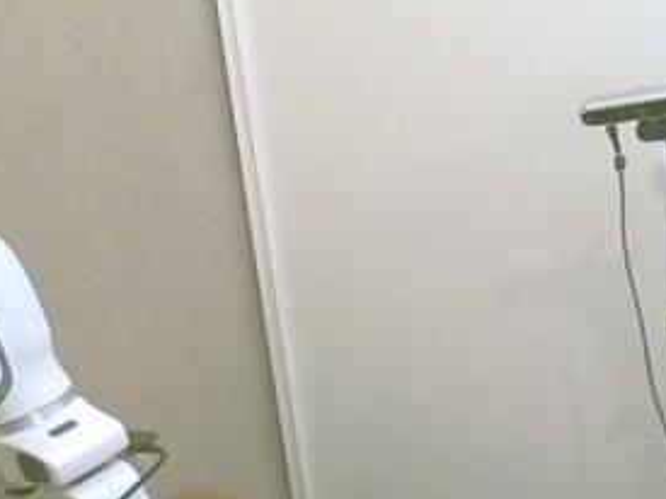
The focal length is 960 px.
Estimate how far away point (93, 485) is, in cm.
66.6
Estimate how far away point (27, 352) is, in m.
0.68
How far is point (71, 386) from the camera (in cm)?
71.8
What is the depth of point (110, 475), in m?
0.68
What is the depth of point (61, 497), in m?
0.70
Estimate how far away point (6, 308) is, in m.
0.67
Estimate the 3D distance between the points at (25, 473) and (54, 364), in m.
0.08
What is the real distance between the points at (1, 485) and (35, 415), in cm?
11.6
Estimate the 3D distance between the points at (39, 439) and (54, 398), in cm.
3.8
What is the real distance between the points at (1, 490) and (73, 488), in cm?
14.3
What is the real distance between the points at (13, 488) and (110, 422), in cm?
9.8
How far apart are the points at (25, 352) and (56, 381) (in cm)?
3.4
